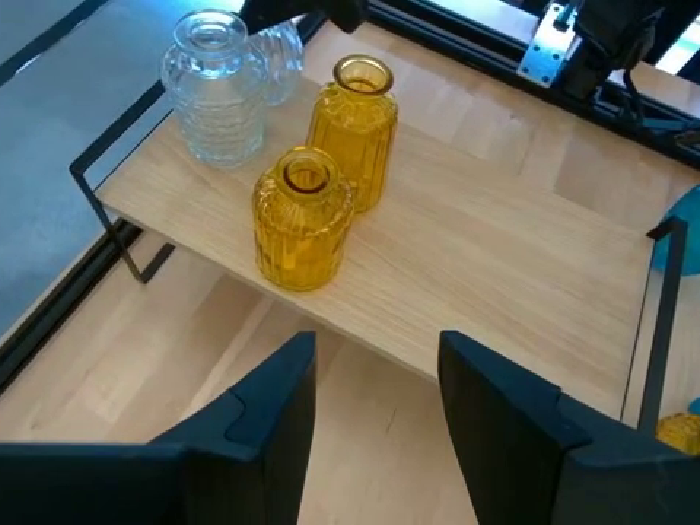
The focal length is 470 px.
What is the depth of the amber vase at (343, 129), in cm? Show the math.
Actual size: about 5.5 cm
Endpoints: (310, 123), (393, 139)
Size in pixels = sqrt((393 - 310)^2 + (139 - 123)^2) = 85 px
Depth = focal length * actual size / size in pixels = 470 * 5.5 / 85 = 30.4 cm
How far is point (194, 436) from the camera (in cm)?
5.9
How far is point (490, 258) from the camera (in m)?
0.361
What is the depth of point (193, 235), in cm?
34.4
